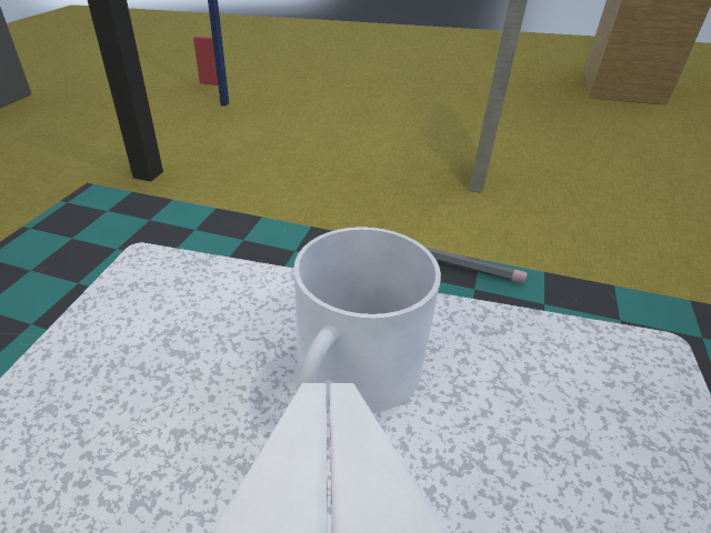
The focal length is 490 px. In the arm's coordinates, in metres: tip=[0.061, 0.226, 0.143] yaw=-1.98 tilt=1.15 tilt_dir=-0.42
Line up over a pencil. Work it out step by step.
Pencil: pixel (479, 265)
Spot straight below the gripper: below the image
Gap right in the image: about 0.138 m
Gap up in the image: about 0.292 m
Image right, in the arm's axes = (cos(yaw), sin(yaw)) = (cos(-1.98), sin(-1.98)) = (-0.398, -0.917)
Image up, in the arm's axes = (-sin(yaw), cos(yaw)) = (0.917, -0.398)
Move = gap right * image right + gap up * image up = 0.138 * (-0.398, -0.917) + 0.292 * (0.917, -0.398) = (0.213, -0.243) m
Target = tip + move = (0.061, 0.226) + (0.213, -0.243) = (0.274, -0.017) m
Length of the move = sqrt(0.213^2 + (-0.243)^2) = 0.323 m
Lined up before the move (within 0.02 m)? 0.323 >= 0.02, so no
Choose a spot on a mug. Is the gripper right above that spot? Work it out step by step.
Mug: pixel (366, 288)
Spot straight below the gripper: below the image
Gap right in the image: about 0.033 m
Gap up in the image: about 0.229 m
Image right, in the arm's axes = (cos(yaw), sin(yaw)) = (cos(-1.98), sin(-1.98)) = (-0.398, -0.917)
Image up, in the arm's axes = (-sin(yaw), cos(yaw)) = (0.917, -0.398)
Move = gap right * image right + gap up * image up = 0.033 * (-0.398, -0.917) + 0.229 * (0.917, -0.398) = (0.197, -0.121) m
Target = tip + move = (0.061, 0.226) + (0.197, -0.121) = (0.258, 0.105) m
Length of the move = sqrt(0.197^2 + (-0.121)^2) = 0.231 m
Lined up (within 0.02 m)? 0.231 >= 0.02, so no
